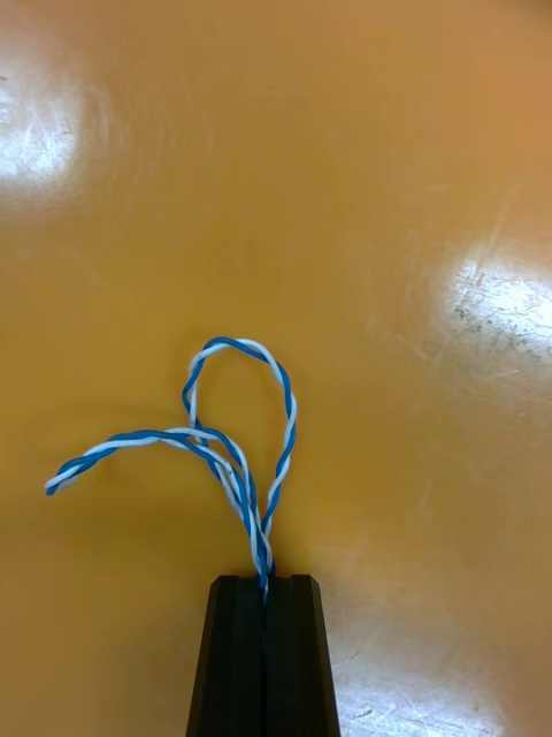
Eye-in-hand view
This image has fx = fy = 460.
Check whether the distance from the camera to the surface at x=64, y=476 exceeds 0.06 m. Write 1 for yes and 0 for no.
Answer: 1
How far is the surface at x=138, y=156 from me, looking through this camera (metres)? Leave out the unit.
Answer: 0.083
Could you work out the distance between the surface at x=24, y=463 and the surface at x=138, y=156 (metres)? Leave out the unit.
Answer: 0.064
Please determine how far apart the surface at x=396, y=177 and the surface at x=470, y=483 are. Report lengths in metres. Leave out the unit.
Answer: 0.066
